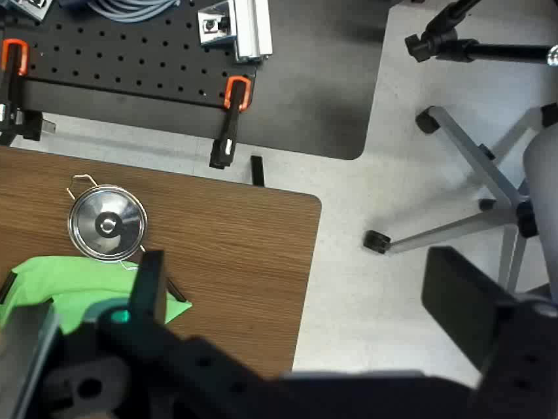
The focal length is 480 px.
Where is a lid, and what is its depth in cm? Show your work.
Pixel: (106, 219)
Opposite edges: (70, 210), (144, 235)
Size in pixels = sqrt((144 - 70)^2 + (235 - 210)^2) = 78 px
Physical size ≈ 10.2 cm
Depth = focal length * physical size / size in pixels = 480 * 10.2 / 78 = 62.8 cm
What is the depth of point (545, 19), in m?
1.299
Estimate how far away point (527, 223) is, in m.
0.917
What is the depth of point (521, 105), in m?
1.354
